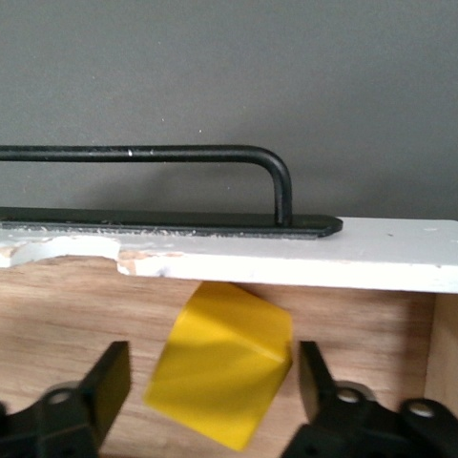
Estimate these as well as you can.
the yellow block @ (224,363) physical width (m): 0.048
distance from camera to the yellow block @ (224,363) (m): 0.147
